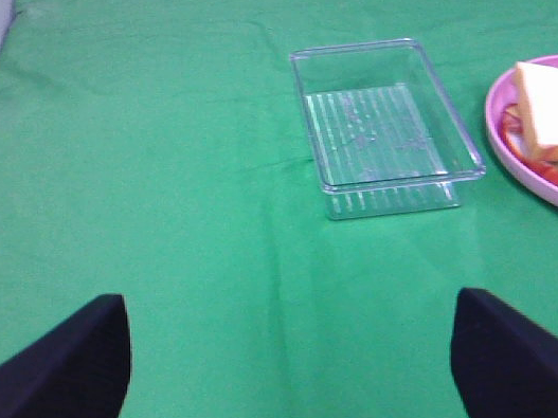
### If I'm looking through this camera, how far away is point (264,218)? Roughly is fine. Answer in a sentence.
The camera is separated from point (264,218) by 453 mm.

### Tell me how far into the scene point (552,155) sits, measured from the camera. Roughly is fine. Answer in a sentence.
The distance between the lens and point (552,155) is 432 mm.

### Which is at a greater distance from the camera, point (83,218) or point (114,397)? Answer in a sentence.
Out of point (83,218) and point (114,397), the one further from the camera is point (83,218).

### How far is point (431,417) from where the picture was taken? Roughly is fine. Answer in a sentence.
The distance between the lens and point (431,417) is 347 mm.

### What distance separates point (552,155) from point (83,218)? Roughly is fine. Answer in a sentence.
The real-world distance between point (552,155) and point (83,218) is approximately 401 mm.

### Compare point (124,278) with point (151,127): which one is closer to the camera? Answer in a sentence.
Checking point (124,278) against point (151,127), the one with less depth is point (124,278).

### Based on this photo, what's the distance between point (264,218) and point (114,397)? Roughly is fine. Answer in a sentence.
A straight line from point (264,218) to point (114,397) would be 342 mm long.

